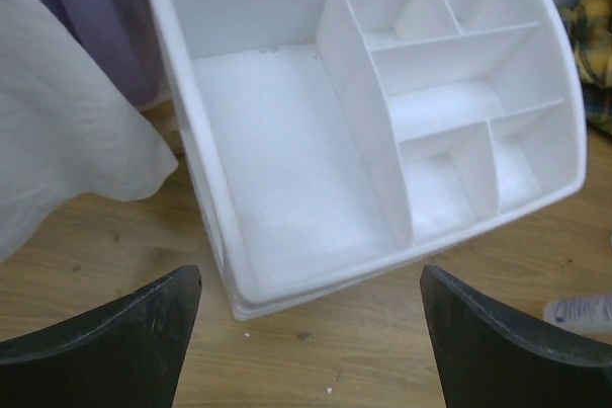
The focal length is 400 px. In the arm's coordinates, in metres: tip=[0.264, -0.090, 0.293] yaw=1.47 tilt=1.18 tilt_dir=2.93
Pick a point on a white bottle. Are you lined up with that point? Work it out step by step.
White bottle: at (610, 313)
Spot straight below the gripper: (287, 293)
Error right in the picture ≈ 0.353 m
Error up in the picture ≈ 0.005 m (measured in the arm's xy plane; from this camera angle, the point appears below the landing spot)
Picture right, in the arm's axes = (cos(yaw), sin(yaw)) = (cos(1.47), sin(1.47)) = (0.101, 0.995)
Picture up, in the arm's axes = (-sin(yaw), cos(yaw)) = (-0.995, 0.101)
Move = error right × picture right + error up × picture up = 0.353 × (0.101, 0.995) + 0.005 × (-0.995, 0.101) = (0.031, 0.352) m
Goal = tip + move = (0.264, -0.090) + (0.031, 0.352) = (0.295, 0.262) m
Length of the move = √(0.031² + 0.352²) = 0.353 m
Lined up (within 0.02 m)? 0.353 ≥ 0.02, so no
